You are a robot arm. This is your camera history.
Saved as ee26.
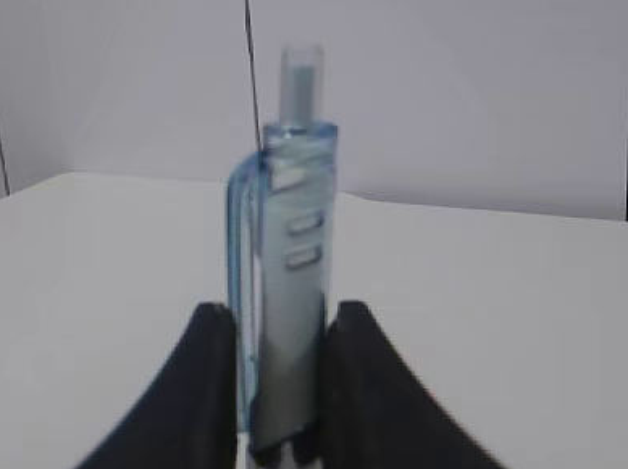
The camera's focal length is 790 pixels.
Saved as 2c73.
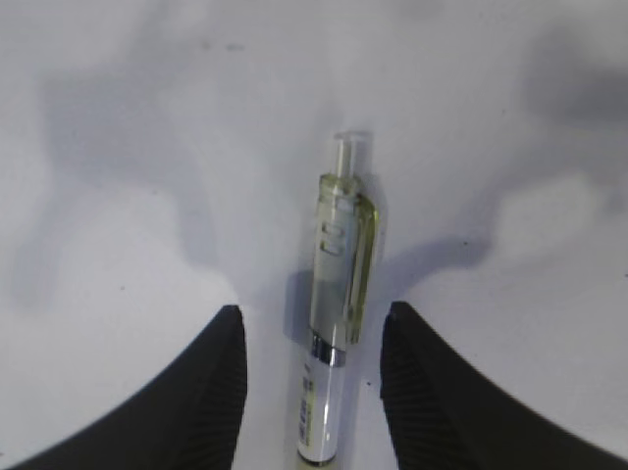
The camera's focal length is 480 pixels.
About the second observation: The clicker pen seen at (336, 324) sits 130 mm from the camera.
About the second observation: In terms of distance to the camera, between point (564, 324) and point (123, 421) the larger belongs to point (564, 324).
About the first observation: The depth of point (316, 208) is 112 mm.
